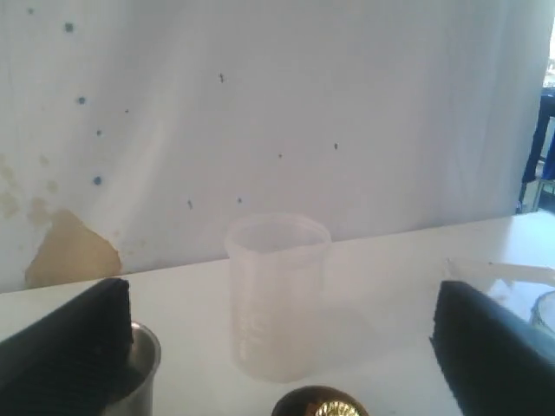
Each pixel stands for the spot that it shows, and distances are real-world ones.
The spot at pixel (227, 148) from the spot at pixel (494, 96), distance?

about 470mm

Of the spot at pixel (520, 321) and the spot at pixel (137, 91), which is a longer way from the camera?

the spot at pixel (137, 91)

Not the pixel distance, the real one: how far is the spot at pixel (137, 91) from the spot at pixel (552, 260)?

about 656mm

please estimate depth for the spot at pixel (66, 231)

about 544mm

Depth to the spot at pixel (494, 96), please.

about 729mm

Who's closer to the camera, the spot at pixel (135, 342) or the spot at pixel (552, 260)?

the spot at pixel (135, 342)

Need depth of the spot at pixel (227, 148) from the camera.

about 587mm

